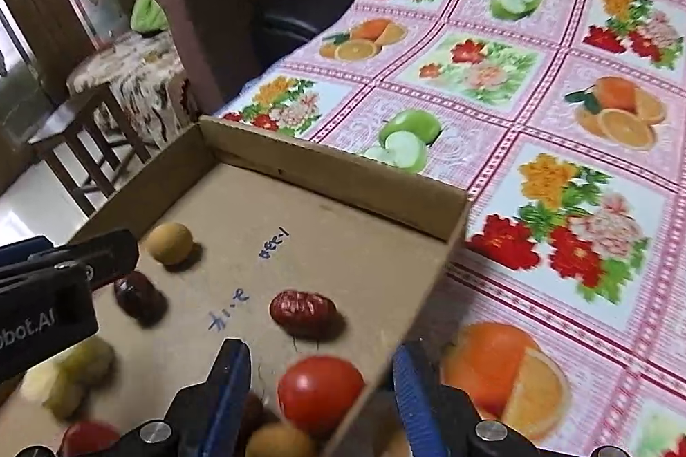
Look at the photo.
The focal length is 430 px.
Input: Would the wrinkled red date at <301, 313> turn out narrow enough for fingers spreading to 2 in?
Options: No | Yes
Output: Yes
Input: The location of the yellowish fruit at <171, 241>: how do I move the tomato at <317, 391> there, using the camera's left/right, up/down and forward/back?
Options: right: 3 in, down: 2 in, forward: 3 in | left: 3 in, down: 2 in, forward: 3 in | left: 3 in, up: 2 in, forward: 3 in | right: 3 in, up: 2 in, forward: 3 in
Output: left: 3 in, up: 2 in, forward: 3 in
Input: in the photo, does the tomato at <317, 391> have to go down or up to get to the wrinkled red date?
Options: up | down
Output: up
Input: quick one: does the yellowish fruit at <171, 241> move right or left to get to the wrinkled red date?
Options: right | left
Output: right
